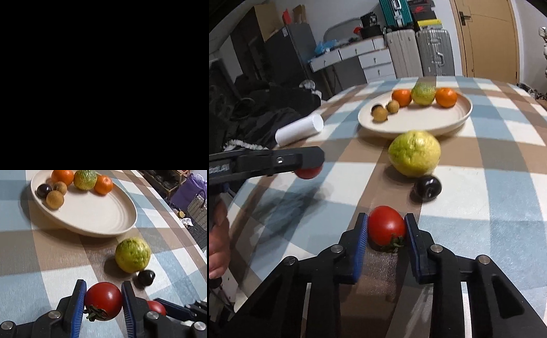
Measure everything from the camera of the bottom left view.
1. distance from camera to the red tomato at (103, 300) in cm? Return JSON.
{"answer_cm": 10.9}
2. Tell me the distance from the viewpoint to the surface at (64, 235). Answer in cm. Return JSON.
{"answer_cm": 24.0}
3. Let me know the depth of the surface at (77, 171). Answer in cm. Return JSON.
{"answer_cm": 29.7}
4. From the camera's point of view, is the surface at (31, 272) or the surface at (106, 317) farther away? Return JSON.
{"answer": "surface at (31, 272)"}
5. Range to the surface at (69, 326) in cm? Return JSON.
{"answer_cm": 7.5}
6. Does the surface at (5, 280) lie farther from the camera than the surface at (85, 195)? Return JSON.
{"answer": false}
